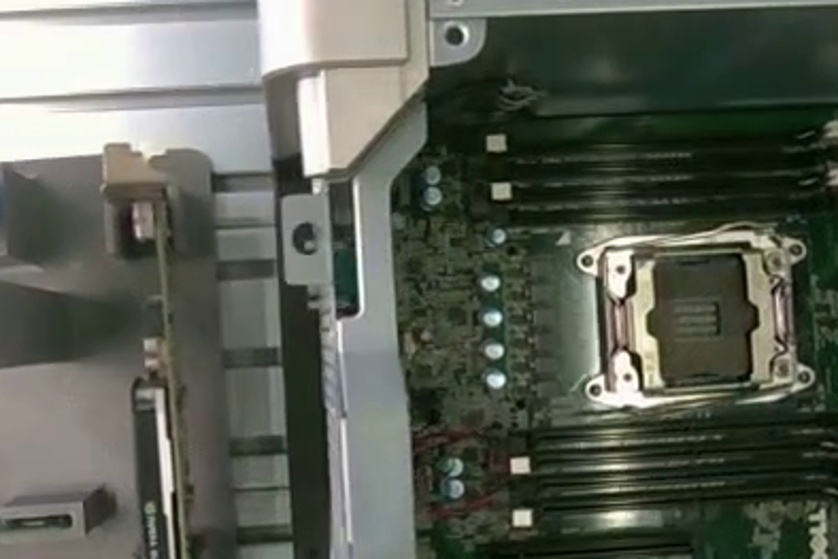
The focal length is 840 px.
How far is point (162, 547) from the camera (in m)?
0.30
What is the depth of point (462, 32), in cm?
21.7
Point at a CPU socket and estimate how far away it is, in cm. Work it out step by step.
Pixel: (696, 307)
Edges: (600, 324), (791, 311)
Apparent span = √((791 − 600)² + (324 − 311)²) = 191 px
Real span ≈ 8.5 cm
Depth = focal length × real span / apparent span = 840 × 8.5 / 191 = 37.4 cm
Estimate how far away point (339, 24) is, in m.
0.21
